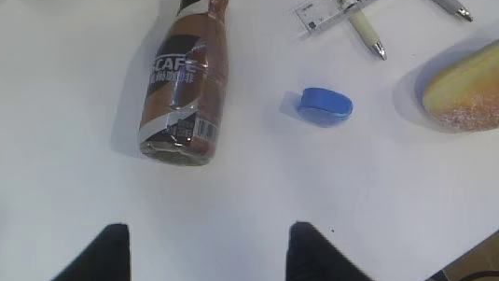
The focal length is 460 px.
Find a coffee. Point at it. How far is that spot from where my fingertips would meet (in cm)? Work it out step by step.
Where the fingertips would meet: at (209, 256), depth ≈ 12.0 cm
Coffee: at (186, 75), depth ≈ 32.4 cm
Ahead = object depth − fingertip depth = 32.4 − 12.0 = 20.4 cm
Right of the fingertips ≈ -1.3 cm
Down from the fingertips ≈ -7.4 cm
Total distance = √(ahead² + right² + down²) = √(20.4² + (-1.3)² + (-7.4)²) = 21.7 cm
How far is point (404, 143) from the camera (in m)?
0.39
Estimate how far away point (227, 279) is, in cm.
35.4
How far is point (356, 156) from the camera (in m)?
0.38
